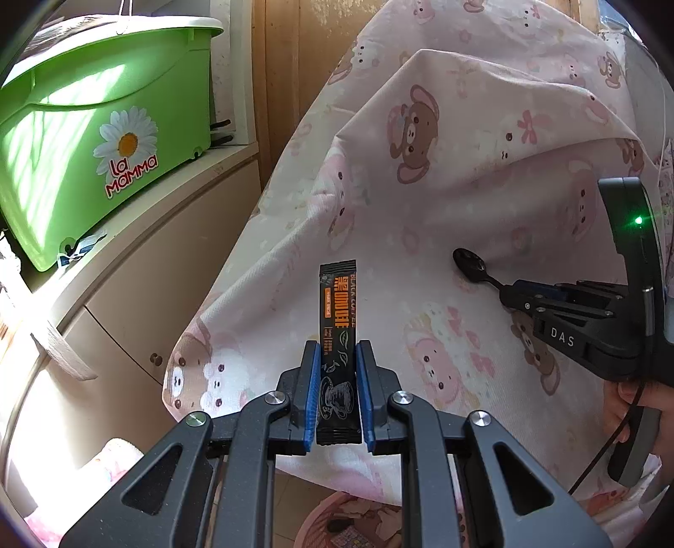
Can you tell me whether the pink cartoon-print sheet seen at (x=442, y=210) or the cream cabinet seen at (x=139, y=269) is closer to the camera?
Pretty sure it's the pink cartoon-print sheet.
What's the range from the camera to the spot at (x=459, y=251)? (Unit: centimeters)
It's 22.4 centimeters away.
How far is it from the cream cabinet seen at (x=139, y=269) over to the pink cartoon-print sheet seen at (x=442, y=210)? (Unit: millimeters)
About 380 millimeters apart.
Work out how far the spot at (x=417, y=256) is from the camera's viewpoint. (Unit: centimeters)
It's 22.6 centimeters away.
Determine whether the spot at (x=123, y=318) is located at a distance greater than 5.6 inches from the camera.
Yes.
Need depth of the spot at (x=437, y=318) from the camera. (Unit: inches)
Maybe 7.3 inches.
